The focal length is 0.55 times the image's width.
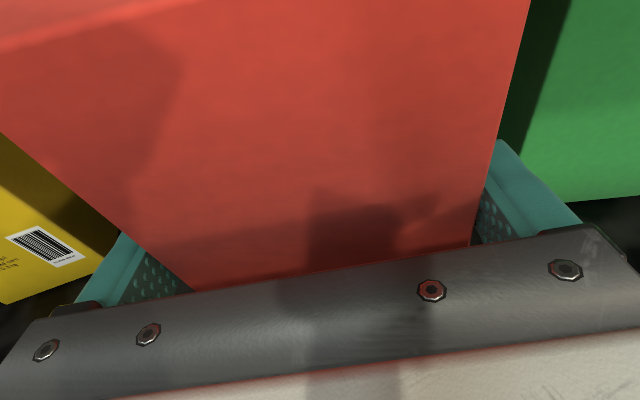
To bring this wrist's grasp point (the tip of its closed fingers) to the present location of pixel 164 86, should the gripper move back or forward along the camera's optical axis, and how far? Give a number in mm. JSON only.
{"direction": "back", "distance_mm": 89}

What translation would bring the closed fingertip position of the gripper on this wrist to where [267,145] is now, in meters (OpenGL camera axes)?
(-0.008, -0.005, 0.076)

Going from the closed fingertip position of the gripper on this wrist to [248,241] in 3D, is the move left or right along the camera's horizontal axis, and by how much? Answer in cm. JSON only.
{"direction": "left", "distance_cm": 1.8}

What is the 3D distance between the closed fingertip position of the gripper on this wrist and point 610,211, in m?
0.23

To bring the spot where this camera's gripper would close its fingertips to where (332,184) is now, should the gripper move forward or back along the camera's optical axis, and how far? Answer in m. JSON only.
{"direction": "back", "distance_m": 0.065}

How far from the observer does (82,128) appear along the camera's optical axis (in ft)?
0.22

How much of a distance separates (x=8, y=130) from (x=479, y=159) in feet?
0.32

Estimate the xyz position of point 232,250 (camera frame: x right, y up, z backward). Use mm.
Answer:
(-26, -15, -108)

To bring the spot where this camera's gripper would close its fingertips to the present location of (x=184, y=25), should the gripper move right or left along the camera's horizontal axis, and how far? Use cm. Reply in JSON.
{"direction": "left", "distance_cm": 1.8}

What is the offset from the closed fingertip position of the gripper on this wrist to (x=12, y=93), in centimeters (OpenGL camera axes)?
(-5.0, 0.1, 9.0)

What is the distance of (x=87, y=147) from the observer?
2.83 inches

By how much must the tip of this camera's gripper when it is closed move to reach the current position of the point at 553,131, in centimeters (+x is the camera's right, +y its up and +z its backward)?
(13.6, 2.2, -5.3)

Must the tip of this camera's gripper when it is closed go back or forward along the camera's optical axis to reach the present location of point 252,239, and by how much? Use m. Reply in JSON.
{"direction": "back", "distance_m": 0.048}

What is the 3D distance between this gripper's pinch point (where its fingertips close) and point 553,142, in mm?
154

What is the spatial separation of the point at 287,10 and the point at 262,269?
8.4cm

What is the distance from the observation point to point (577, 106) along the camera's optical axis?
19.1cm

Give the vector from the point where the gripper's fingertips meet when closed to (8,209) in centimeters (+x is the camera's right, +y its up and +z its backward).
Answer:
(-20.4, -2.3, -8.6)

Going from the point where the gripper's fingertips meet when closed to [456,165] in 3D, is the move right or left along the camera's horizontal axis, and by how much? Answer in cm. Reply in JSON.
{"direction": "right", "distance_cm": 3.5}

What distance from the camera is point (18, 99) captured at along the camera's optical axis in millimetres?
62

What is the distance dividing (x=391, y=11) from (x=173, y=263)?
0.09 m
